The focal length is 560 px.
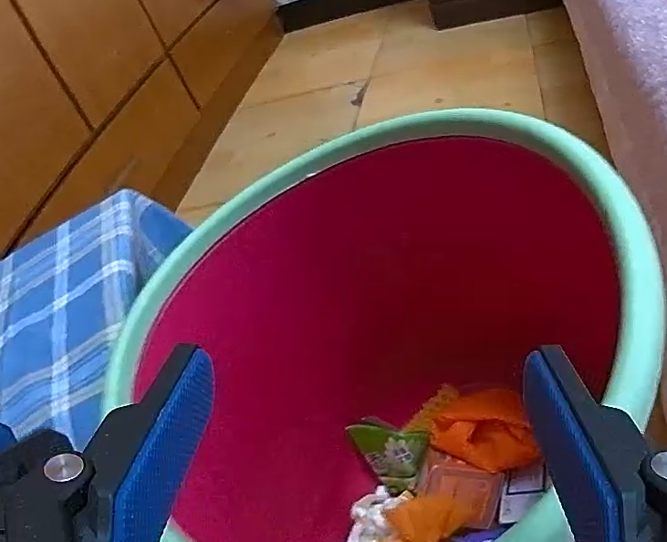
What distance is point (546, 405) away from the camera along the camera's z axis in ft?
0.320

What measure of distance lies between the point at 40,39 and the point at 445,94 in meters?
1.024

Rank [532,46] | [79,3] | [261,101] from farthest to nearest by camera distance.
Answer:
[261,101]
[532,46]
[79,3]

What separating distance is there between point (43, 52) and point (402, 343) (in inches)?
42.08

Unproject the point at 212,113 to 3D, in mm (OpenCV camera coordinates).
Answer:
(-378, -476, 1660)

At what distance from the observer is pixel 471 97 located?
137.5 centimetres

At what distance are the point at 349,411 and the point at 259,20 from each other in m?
1.863

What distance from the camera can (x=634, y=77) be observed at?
535mm

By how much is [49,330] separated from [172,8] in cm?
139.6

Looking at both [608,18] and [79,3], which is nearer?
[608,18]

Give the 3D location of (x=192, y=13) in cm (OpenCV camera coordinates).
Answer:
(-44.7, -77.5, 156.1)

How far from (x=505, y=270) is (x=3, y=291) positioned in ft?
1.301

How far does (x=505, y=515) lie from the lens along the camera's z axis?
340 millimetres

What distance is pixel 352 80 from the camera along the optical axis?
1.669 m

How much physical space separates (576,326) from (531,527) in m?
0.166

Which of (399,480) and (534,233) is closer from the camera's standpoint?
(534,233)

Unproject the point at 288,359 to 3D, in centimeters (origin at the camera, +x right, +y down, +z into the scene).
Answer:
(-2.9, 5.8, 36.5)

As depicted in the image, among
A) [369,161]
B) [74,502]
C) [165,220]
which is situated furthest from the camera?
[165,220]

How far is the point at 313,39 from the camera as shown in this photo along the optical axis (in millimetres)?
2009

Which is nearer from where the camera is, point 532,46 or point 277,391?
point 277,391

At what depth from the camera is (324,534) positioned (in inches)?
13.89

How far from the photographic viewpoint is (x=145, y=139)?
136.2 cm

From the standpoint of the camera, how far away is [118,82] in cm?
126.9
